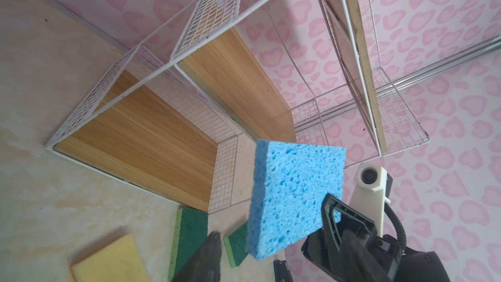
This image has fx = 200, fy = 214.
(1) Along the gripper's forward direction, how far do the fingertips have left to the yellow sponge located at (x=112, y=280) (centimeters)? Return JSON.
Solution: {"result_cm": 9.7}
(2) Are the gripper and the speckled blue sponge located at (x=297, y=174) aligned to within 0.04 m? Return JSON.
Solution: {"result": true}
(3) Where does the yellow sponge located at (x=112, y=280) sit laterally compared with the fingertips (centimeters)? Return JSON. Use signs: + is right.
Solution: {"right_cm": -22.4}
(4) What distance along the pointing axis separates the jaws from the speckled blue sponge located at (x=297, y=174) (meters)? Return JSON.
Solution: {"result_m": 0.063}
